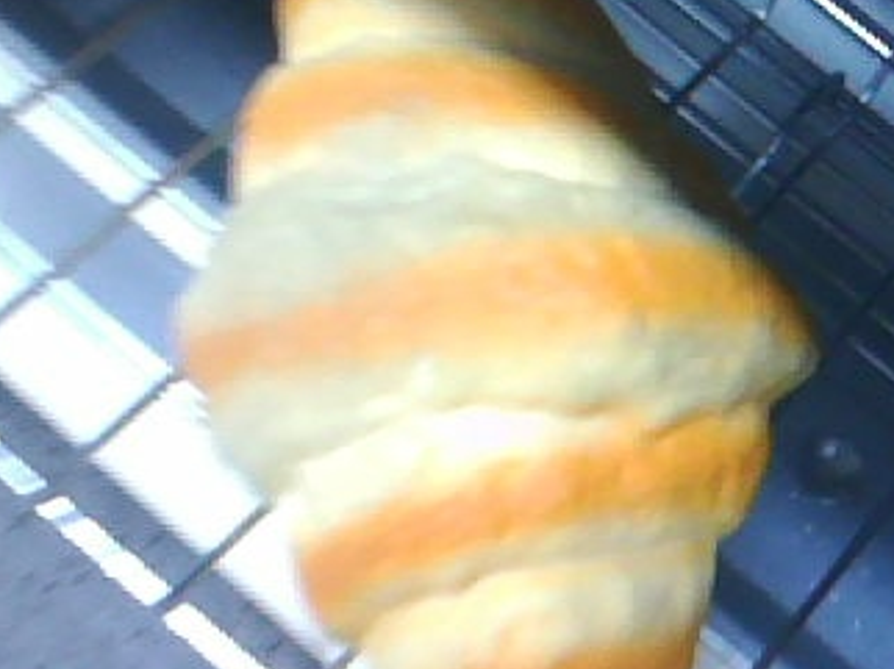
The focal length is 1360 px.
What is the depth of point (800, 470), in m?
0.260
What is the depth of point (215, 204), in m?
0.243
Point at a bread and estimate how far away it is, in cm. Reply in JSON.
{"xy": [487, 337], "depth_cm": 16.0}
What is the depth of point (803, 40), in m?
0.294
